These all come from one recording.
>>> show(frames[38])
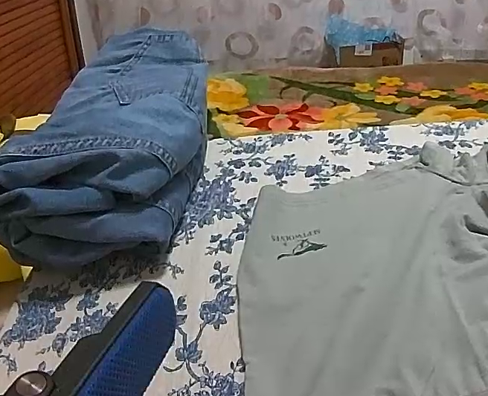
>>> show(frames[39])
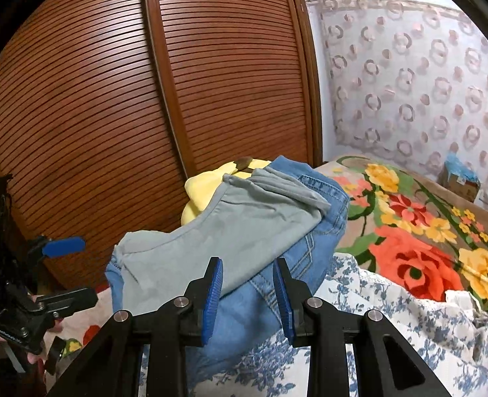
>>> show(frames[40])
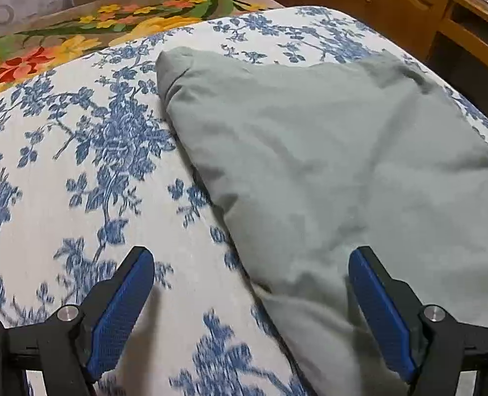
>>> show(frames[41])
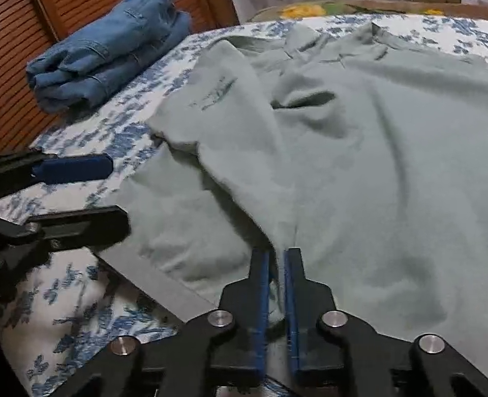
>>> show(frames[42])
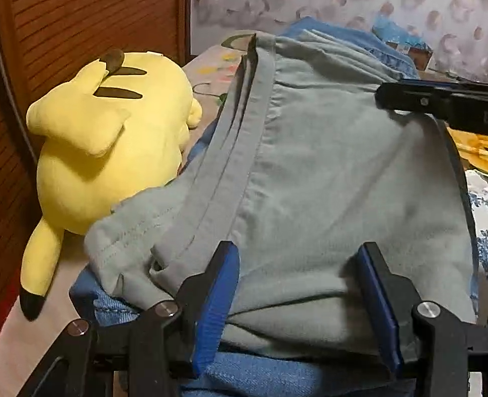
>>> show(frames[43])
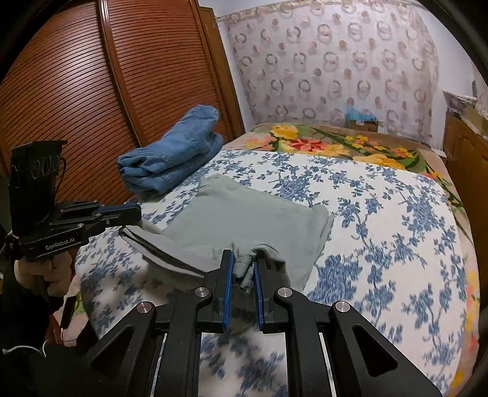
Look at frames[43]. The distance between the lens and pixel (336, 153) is 917 mm.
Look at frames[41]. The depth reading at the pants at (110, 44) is 372 mm.
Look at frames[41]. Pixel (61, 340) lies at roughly 141 mm from the camera.
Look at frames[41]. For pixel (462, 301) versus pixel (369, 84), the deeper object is pixel (369, 84).
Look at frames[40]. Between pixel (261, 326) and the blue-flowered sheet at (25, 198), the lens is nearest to pixel (261, 326).
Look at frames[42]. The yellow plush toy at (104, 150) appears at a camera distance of 336 mm.
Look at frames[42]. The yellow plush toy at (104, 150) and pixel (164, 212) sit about 250 mm from each other.
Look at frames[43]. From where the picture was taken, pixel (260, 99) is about 1952 mm away.
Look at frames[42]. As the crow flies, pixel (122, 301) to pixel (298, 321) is 66 mm.
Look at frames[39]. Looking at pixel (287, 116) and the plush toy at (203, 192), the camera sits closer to the plush toy at (203, 192).
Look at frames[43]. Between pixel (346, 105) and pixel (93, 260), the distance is 2110 mm.
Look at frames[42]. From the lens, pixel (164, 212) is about 131 mm away.
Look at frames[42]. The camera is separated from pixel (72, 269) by 410 mm.
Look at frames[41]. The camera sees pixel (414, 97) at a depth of 186 mm.
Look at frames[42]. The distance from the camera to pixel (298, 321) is 98 mm.
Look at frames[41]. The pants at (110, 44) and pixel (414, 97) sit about 374 mm from each other.
